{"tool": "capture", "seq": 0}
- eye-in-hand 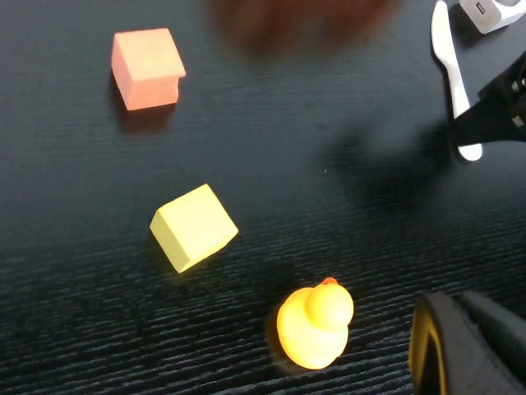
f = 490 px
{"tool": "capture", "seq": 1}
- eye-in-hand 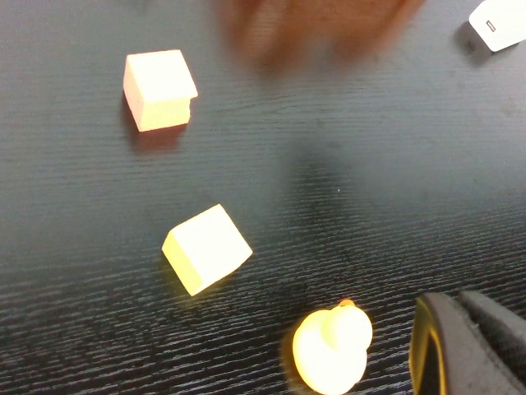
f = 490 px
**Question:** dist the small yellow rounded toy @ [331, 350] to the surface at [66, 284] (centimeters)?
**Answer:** 16.3

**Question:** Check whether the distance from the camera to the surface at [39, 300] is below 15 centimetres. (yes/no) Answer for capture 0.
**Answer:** No.

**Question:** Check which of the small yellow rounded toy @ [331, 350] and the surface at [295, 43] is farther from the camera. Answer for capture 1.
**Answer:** surface at [295, 43]

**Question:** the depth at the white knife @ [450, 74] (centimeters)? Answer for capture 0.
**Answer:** 48.5

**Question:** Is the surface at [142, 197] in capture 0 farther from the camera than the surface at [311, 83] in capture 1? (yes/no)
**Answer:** No.

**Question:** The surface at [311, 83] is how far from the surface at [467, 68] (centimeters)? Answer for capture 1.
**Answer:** 18.0

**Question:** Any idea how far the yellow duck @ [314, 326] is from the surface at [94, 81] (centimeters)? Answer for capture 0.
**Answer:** 23.0

